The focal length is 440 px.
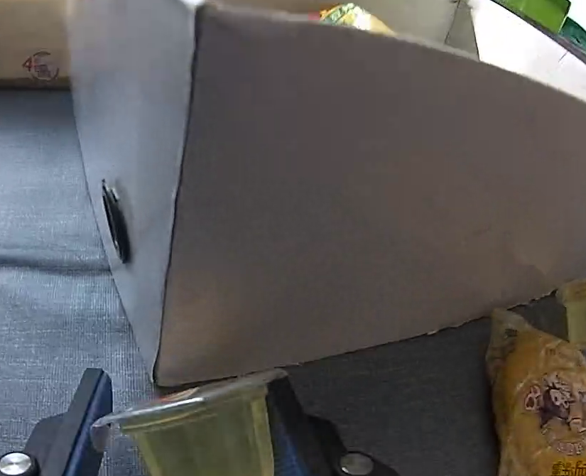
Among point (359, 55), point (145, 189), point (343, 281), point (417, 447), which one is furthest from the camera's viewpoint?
point (417, 447)

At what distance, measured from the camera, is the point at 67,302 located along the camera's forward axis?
0.473 feet

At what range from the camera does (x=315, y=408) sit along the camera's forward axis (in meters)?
0.14

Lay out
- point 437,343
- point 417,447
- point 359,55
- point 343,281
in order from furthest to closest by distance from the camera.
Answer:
1. point 437,343
2. point 417,447
3. point 343,281
4. point 359,55

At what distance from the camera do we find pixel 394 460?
0.14 meters

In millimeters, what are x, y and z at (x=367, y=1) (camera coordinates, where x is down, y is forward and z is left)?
(-163, 271, -60)

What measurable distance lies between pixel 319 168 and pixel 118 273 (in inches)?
3.59

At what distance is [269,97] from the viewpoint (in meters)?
0.07

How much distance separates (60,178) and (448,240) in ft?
0.57

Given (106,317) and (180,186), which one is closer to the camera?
(180,186)

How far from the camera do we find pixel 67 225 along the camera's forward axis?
0.17 metres

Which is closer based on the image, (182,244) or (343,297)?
(182,244)

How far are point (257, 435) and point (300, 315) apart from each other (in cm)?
3.7

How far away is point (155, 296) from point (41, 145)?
6.08 inches

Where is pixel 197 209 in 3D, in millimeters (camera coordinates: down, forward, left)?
(-5, 80, 18)

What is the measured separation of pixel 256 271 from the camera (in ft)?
0.33

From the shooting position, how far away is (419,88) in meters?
0.08

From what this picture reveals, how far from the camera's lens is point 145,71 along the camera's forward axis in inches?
3.04

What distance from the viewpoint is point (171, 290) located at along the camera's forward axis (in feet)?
0.31

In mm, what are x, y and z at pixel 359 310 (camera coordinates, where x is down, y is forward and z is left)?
(22, 136, -22)

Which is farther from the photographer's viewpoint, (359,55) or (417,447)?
(417,447)

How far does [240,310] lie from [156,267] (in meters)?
0.03

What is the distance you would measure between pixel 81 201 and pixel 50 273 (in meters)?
0.04
